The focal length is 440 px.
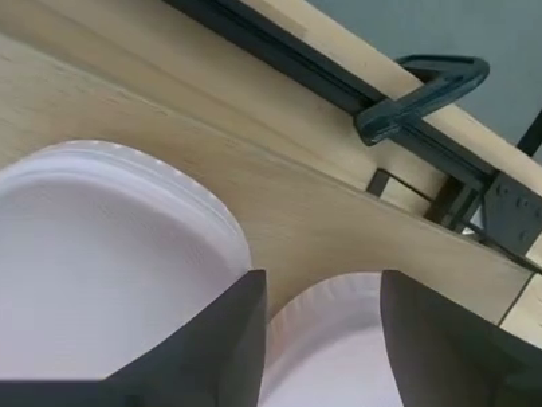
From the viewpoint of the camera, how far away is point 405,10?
1.045 m

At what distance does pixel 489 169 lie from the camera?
28.0cm

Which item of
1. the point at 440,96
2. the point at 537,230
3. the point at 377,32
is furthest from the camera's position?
the point at 377,32

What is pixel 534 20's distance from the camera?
3.647 feet

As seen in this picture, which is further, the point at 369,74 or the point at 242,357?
the point at 369,74

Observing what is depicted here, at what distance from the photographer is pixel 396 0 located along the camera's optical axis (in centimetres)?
103.4

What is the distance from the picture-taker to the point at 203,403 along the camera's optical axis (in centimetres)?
5.1

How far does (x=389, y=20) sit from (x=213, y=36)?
92.7 cm

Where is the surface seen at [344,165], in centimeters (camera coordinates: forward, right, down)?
(28.9, 4.9, -2.5)

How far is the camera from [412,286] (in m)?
0.092

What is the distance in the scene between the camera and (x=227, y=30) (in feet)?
0.811

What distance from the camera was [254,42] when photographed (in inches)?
9.87

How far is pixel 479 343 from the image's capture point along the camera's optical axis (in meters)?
0.066

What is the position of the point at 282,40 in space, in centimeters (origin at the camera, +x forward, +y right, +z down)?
(25.0, 0.7, -9.3)

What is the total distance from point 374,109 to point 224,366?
0.223 meters

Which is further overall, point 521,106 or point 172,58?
point 521,106

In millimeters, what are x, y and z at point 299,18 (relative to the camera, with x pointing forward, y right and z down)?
(246, 17, -105)

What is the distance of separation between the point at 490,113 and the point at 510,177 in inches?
40.64

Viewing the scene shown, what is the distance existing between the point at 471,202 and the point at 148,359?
26.6 centimetres

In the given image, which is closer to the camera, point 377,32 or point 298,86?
point 298,86

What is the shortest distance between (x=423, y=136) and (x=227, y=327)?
234mm

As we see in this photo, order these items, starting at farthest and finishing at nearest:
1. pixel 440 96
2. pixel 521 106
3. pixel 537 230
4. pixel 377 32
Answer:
pixel 521 106, pixel 377 32, pixel 537 230, pixel 440 96

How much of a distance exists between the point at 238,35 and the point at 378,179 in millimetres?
129
